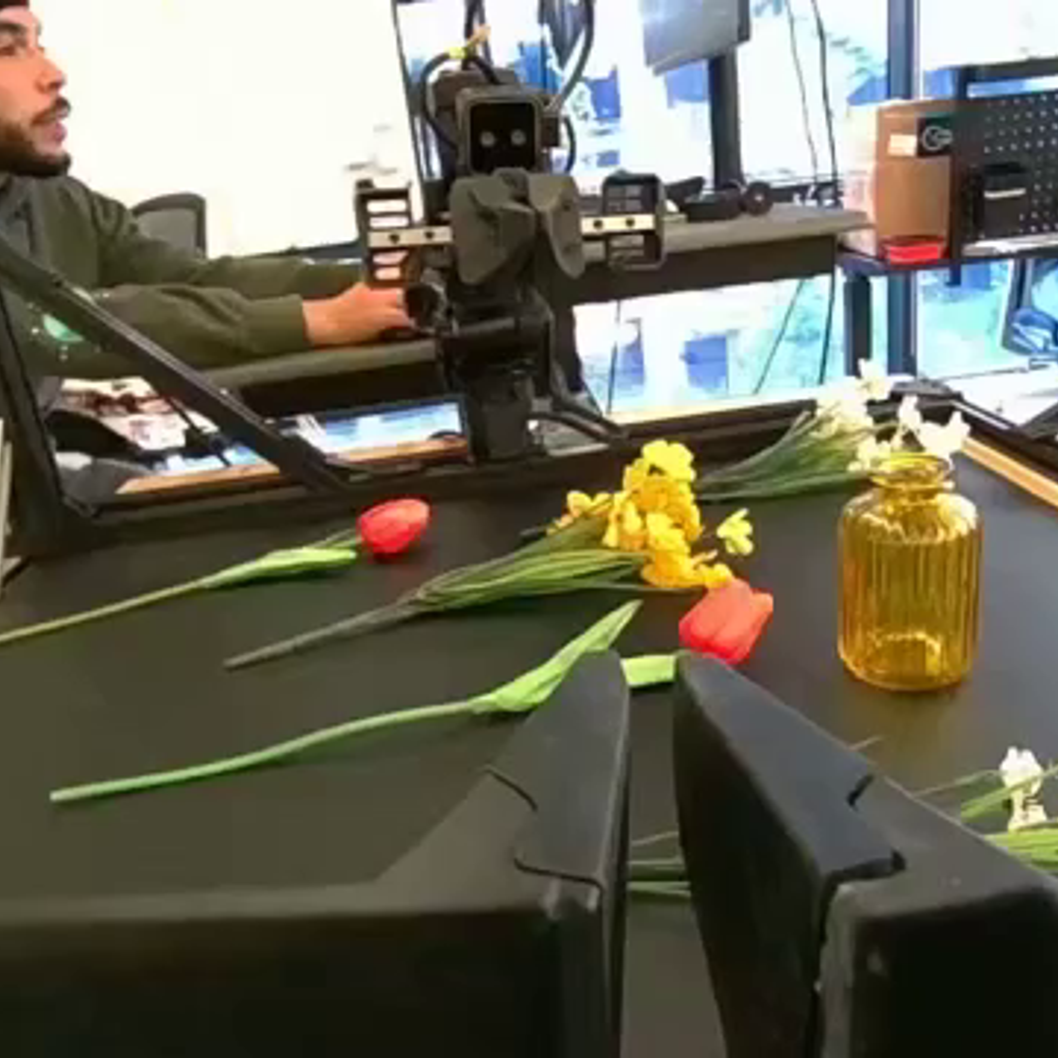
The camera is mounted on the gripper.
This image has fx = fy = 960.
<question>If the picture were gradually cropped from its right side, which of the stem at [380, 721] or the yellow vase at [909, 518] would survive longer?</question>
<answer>The stem</answer>
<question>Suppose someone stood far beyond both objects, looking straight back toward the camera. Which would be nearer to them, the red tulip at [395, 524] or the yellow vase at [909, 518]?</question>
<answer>The red tulip</answer>
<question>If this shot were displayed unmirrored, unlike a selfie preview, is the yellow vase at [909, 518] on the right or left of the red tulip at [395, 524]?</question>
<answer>Right</answer>
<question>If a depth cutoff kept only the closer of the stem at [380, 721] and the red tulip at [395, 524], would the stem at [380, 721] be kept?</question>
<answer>Yes</answer>
